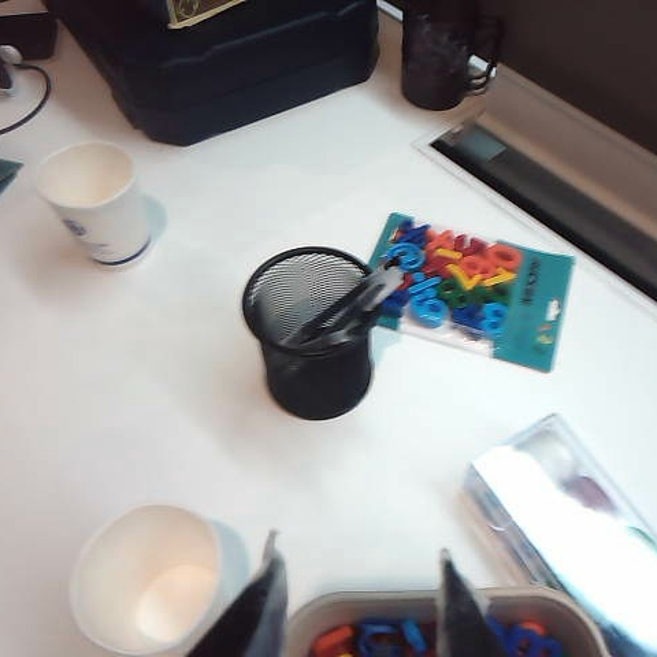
<question>Which object lies further away from the lens, the pen container at (316,382) or the cup at (85,181)?</question>
<answer>The cup</answer>
